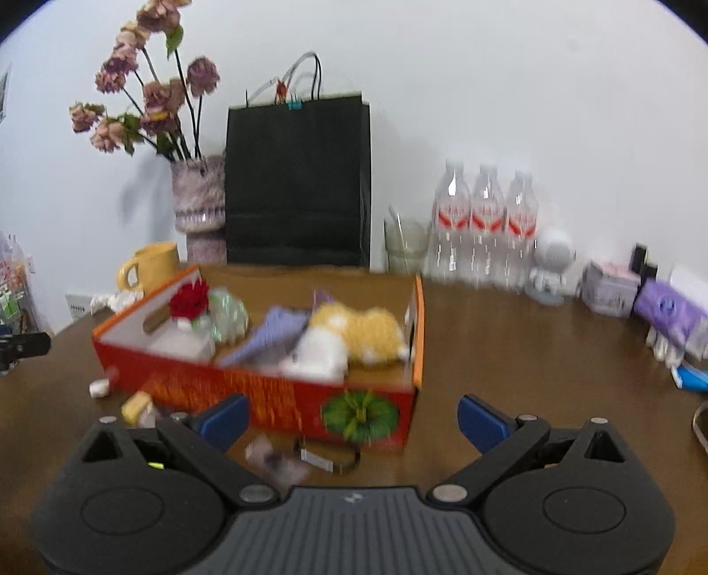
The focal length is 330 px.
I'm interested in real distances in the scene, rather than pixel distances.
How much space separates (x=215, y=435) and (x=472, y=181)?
0.587 m

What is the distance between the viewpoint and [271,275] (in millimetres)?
450

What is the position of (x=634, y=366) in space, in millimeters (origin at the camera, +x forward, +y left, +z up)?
(346, -404, -70)

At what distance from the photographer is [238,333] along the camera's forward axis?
405 millimetres

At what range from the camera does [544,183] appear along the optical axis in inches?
19.99

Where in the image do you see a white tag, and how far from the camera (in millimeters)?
(318,461), 246 millimeters

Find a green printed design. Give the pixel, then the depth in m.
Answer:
(359,416), 0.240 m

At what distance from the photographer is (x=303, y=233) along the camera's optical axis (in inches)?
21.29

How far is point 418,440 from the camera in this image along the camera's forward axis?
26.8 cm

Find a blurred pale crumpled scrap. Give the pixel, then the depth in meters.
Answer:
[277,460], 0.244 meters

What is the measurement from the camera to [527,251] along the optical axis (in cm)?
53.3

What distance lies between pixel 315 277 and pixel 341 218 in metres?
0.131

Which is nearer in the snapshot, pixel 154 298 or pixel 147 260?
pixel 154 298

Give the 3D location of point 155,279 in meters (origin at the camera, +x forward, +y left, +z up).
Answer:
(0.540, 0.378, 0.074)

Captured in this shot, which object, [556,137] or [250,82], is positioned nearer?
[556,137]

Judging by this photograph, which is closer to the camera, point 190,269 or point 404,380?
point 404,380

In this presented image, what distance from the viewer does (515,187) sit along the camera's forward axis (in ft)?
1.656

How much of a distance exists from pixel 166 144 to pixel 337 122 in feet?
1.157

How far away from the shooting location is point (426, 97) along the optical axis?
0.492 meters
